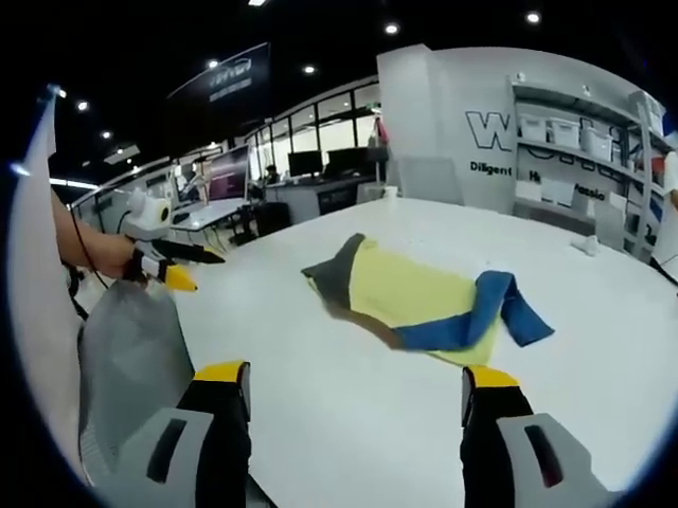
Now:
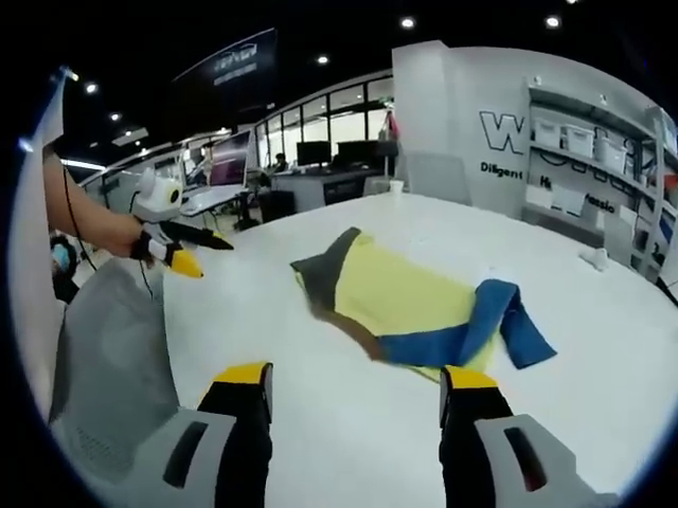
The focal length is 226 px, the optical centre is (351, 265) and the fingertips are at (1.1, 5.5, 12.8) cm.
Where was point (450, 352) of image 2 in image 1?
[459, 336]
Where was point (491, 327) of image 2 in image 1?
[492, 313]
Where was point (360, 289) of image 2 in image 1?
[372, 289]
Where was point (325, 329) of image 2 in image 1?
[343, 326]
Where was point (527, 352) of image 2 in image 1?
[527, 332]
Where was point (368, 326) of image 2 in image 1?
[383, 320]
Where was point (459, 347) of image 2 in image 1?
[466, 332]
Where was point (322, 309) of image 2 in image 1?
[338, 308]
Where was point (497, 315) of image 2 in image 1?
[497, 303]
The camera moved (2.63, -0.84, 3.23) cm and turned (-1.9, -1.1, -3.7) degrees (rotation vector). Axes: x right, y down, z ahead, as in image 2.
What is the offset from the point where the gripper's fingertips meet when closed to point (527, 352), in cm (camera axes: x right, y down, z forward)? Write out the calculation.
Same point in image 1: (527, 332)
Lens distortion: too large to triangulate
Depth by eye ~ 23.0 cm
Right of the camera ~ 24.9 cm
Down from the camera ~ 12.4 cm
Offset = (right, down, depth) - fingertips = (24.9, 12.4, 23.0) - (1.1, 5.5, 12.8) = (23.8, 6.9, 10.2) cm
If I closed now, would that point be between the fingertips? no
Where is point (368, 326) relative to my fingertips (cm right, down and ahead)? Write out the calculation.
Same point in image 1: (383, 320)
Lens distortion: small
Without the rotation = (383, 320) rotated by (1.9, 1.1, 3.7) degrees = (384, 314)
Shift in x = 384 - 368 = 16 px
Pixels from centre = 384 - 351 = 33 px
Depth = (focal length * move right - pixels from centre * move ahead) / shift = (226 * 2.63 - 33 * 3.23) / 16 = (594.38 - 106.59) / 16 = 487.79 / 16 = 30.5 cm
Right of the camera ~ 2.2 cm
Down from the camera ~ 8.4 cm
Offset = (right, down, depth) - fingertips = (2.2, 8.4, 30.5) - (1.1, 5.5, 12.8) = (1.1, 2.9, 17.7) cm
If I closed now, would that point be between the fingertips? no
